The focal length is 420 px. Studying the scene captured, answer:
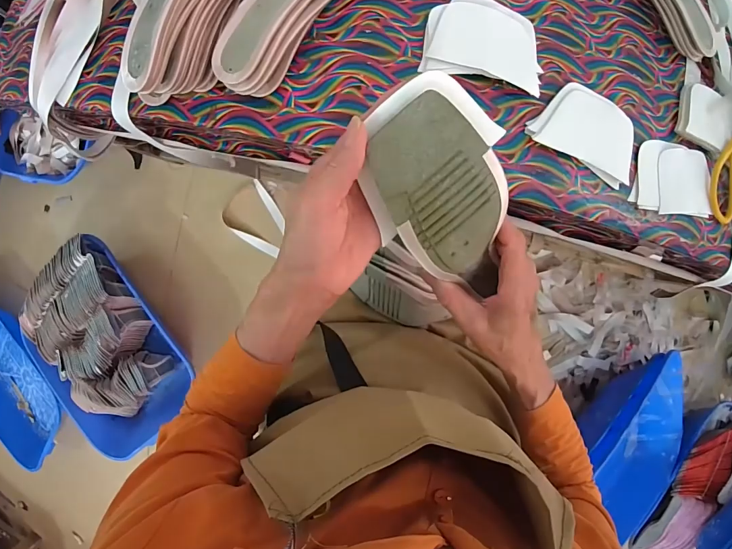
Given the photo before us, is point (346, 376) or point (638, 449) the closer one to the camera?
point (346, 376)

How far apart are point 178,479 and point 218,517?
7.8 centimetres

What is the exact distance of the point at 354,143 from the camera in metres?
0.251

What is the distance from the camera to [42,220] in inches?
45.34

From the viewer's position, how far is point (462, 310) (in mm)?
322

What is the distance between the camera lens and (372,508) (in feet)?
0.702

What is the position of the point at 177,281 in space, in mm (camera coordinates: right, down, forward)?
(-556, 26, 1146)

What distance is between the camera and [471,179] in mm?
260

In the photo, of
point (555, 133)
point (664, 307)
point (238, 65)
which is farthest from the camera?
point (664, 307)

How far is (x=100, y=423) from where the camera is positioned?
3.620 feet

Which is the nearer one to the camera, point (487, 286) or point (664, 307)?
point (487, 286)

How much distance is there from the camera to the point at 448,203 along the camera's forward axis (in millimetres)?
265

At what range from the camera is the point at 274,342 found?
0.317 m

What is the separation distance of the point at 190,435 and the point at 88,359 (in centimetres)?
88.1

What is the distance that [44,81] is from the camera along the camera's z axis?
1.202 feet

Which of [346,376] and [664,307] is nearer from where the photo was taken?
[346,376]

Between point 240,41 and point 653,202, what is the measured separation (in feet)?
1.509

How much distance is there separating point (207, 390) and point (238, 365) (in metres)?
0.052

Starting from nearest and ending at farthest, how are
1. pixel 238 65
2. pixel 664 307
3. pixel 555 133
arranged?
1. pixel 238 65
2. pixel 555 133
3. pixel 664 307

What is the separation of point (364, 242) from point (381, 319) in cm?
22.9

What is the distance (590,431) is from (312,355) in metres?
0.800

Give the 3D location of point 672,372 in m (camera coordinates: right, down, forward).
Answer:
(0.905, 0.304, 0.951)

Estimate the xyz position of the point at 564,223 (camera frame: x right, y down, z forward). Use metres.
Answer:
(0.234, -0.055, 0.447)
